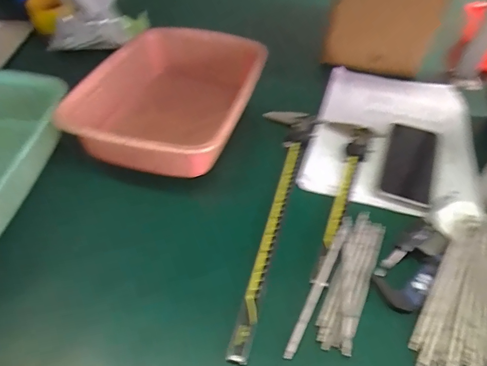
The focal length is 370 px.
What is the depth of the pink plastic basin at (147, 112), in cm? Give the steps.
Edges: (55, 109), (246, 108)
Real size ~ 27.2 cm
Size in the image = sqrt((246 - 55)**2 + (109 - 108)**2) = 191 px
Distance from the camera = focal length * real size / size in the image = 370 * 27.2 / 191 = 52.7 cm
